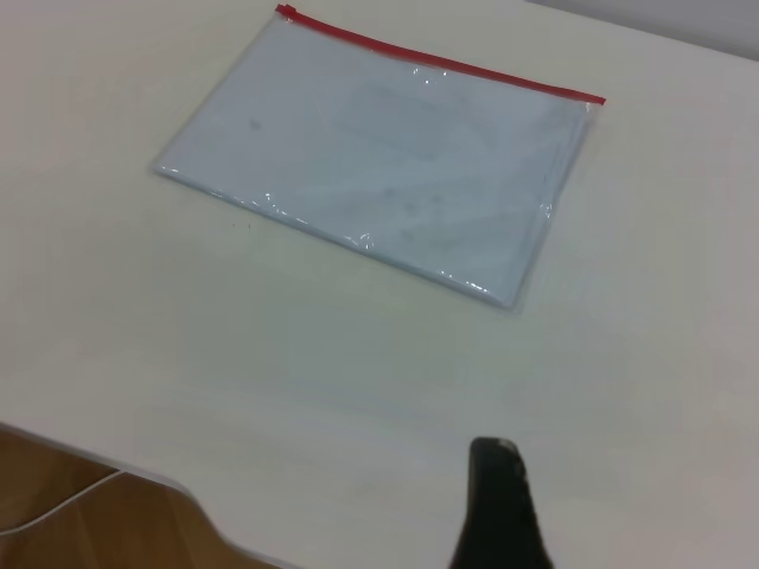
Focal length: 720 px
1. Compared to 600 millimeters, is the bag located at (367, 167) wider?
No.
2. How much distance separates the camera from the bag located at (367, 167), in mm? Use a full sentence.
The distance from the camera to the bag located at (367, 167) comes out to 607 millimeters.
